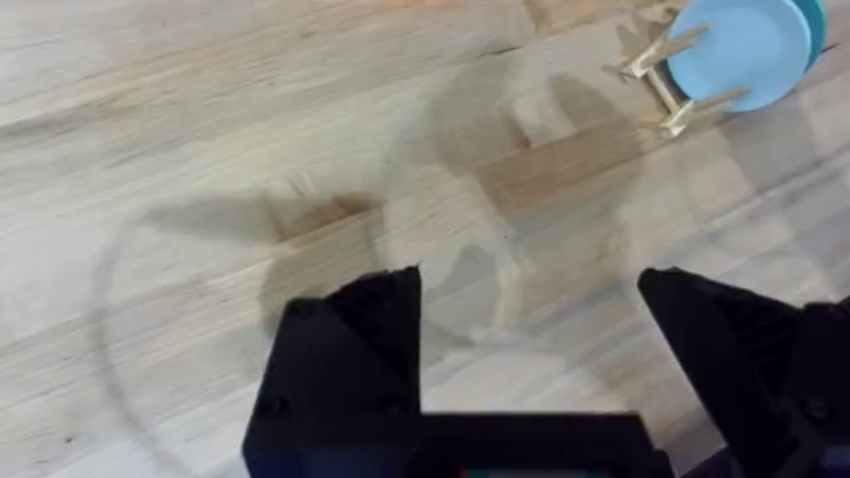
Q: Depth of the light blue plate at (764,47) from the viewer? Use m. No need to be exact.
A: 0.41 m
